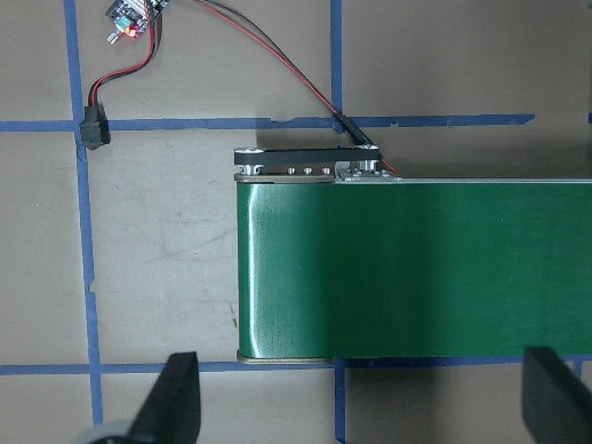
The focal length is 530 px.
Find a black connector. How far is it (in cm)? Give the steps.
Location: (95, 126)
Edge pixels: (95, 106), (95, 149)
Size in the image = 149 - 106 = 43 px
Actual size ~ 3.8 cm
Distance from the camera = focal length * actual size / size in the image = 530 * 3.8 / 43 = 46.8 cm
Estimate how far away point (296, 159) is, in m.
0.431
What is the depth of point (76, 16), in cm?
47.5
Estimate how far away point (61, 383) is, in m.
0.518
